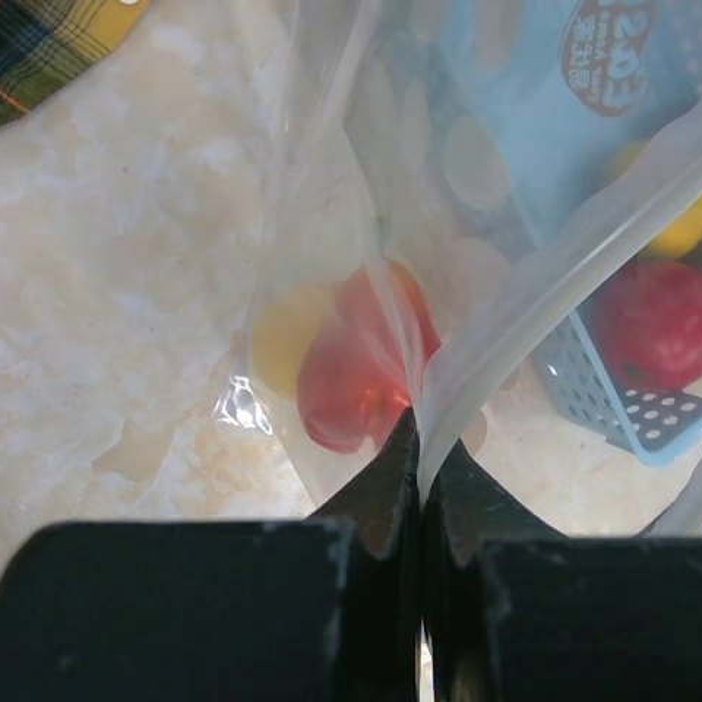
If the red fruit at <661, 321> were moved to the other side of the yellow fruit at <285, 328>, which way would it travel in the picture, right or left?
left
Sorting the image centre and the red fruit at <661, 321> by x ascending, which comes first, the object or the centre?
the centre
